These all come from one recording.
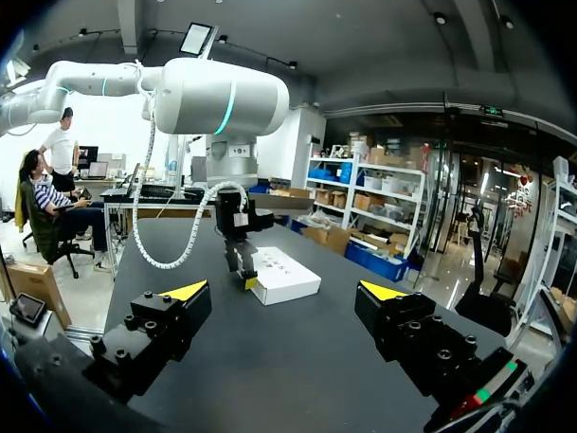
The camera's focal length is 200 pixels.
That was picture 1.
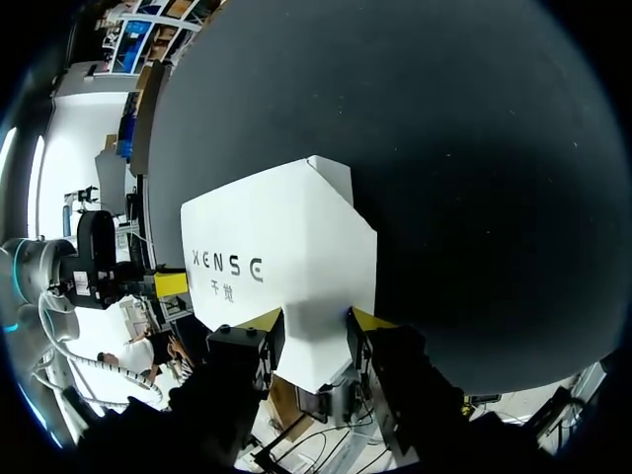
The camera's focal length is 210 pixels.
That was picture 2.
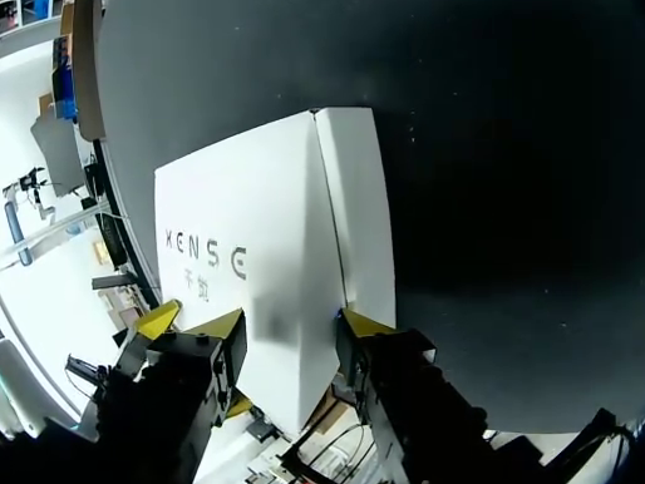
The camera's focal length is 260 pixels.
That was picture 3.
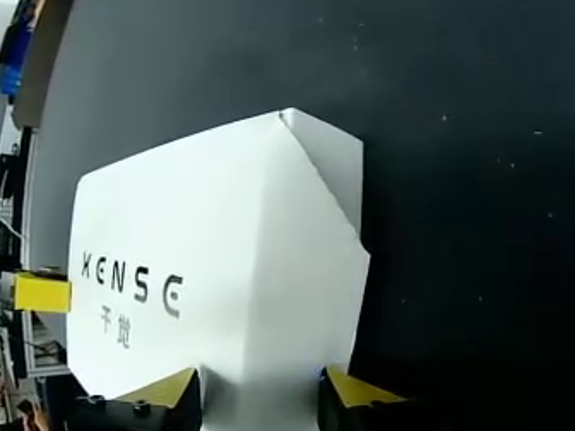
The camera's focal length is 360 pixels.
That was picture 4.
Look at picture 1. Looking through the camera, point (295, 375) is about 201 millimetres away.
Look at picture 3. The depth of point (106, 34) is 288 millimetres.
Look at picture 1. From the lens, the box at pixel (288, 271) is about 437 millimetres away.
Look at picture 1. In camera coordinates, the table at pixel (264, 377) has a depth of 192 millimetres.
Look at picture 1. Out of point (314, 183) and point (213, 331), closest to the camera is point (213, 331).
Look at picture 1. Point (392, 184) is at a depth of 2505 millimetres.
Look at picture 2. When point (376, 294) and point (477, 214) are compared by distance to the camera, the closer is point (477, 214).
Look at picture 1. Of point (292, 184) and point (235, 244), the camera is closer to point (235, 244).
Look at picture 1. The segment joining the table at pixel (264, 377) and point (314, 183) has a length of 4072 millimetres.
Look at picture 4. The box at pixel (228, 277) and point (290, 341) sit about 27 millimetres from each other.
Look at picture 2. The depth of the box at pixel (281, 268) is 113 millimetres.
